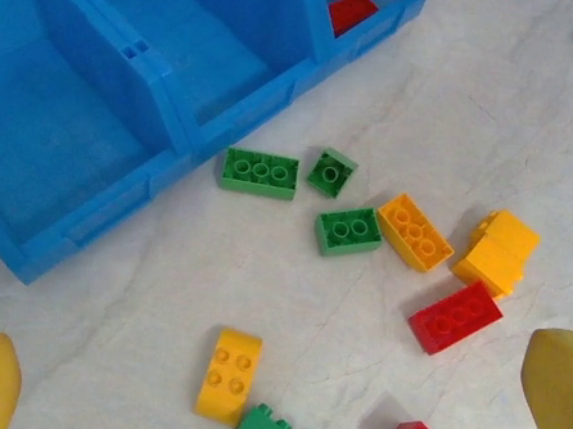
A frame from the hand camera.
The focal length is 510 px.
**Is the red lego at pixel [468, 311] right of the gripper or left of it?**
Right, I think.

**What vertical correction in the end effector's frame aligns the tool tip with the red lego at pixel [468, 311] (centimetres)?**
The up/down offset of the red lego at pixel [468, 311] from the tool axis, in the tool frame, is 19.5 centimetres down.

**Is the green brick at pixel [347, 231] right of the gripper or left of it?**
Right, I think.

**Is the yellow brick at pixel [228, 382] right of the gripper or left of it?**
Left, I think.

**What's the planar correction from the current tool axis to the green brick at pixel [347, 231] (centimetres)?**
The alignment correction needed for the green brick at pixel [347, 231] in the end effector's frame is 6.6 centimetres to the right and 15.3 centimetres down.

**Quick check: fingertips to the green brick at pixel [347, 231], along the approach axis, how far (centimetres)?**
27.7 centimetres more.

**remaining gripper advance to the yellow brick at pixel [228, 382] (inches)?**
About 7.1 inches, forward only.

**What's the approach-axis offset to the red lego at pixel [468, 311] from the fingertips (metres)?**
Approx. 0.230 metres.

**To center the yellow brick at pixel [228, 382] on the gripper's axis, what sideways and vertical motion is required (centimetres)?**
Move 2.6 centimetres to the left and 21.3 centimetres down.

